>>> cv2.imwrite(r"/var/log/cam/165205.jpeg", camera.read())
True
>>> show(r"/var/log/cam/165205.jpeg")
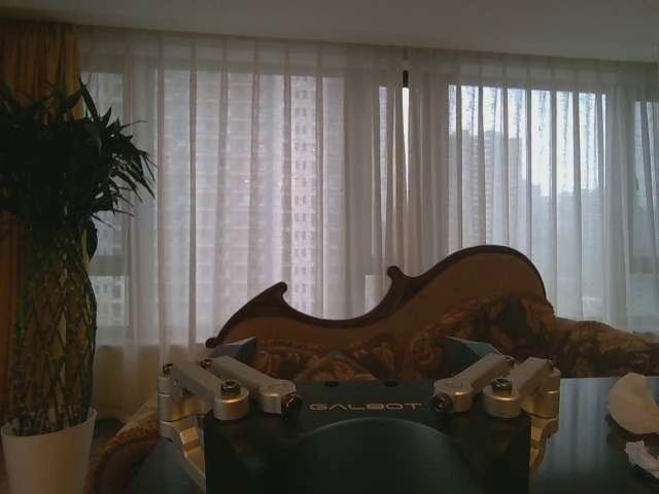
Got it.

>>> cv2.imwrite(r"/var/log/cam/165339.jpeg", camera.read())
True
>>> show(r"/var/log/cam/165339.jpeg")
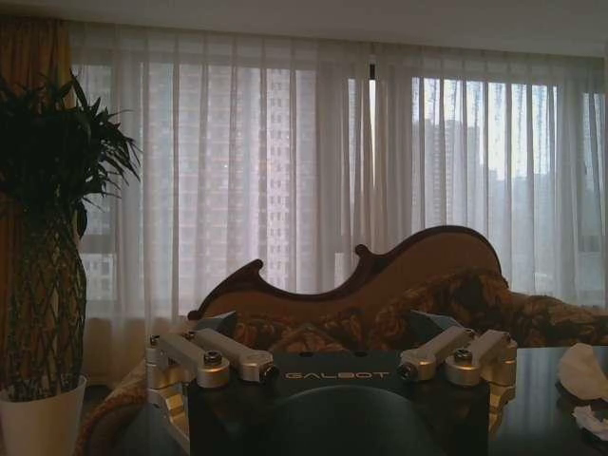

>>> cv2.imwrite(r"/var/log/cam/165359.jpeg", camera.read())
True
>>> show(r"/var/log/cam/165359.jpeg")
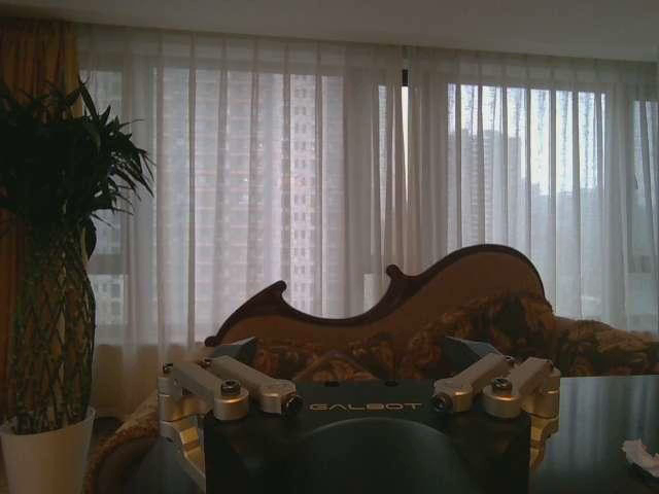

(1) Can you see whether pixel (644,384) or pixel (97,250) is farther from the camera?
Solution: Pixel (97,250) is more distant.
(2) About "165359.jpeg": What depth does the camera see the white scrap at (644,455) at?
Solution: About 0.45m.
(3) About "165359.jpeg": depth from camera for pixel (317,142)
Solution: It's 2.59m away.
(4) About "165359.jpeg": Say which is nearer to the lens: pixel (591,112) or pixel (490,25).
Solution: The nearer one is pixel (490,25).
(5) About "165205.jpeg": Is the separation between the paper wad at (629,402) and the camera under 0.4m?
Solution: No
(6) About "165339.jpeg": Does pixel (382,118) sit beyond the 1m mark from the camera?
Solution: Yes
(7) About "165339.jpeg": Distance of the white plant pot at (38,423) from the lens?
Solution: Depth: 1.57m.
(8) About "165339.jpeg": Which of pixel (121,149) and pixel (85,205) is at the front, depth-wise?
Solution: Pixel (121,149), I think.
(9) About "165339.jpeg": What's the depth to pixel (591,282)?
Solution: Looks like 2.89m.
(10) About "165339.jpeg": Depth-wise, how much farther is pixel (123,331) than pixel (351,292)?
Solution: Pixel (123,331) is 0.46m farther back.
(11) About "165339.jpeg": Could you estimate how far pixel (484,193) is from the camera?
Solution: 2.79m from the camera.
